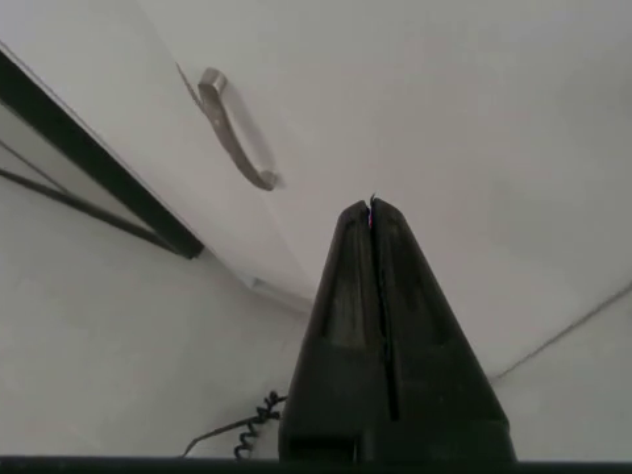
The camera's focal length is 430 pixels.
point (478, 221) vs point (503, 166) closest:
Point (503, 166).
point (579, 144) vs point (589, 61) closest:
Point (589, 61).
point (506, 150) vs point (183, 261) closest:
Point (506, 150).
depth to point (350, 52):
21.7 cm.
